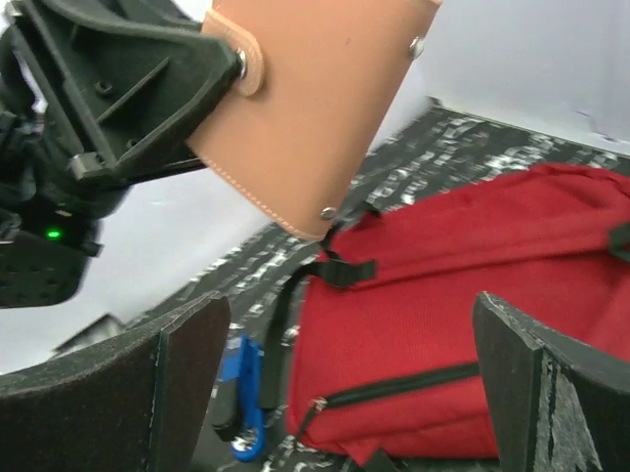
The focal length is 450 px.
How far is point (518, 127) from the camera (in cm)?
75.8
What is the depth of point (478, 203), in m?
0.542
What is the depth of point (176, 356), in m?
0.109
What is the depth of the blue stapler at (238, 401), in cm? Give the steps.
Real size ≈ 12.2 cm
Edges: (238, 349), (238, 460)
Size in pixels = 460 − 349 = 111 px
Depth = focal length × real size ÷ size in pixels = 450 × 12.2 ÷ 111 = 49.5 cm
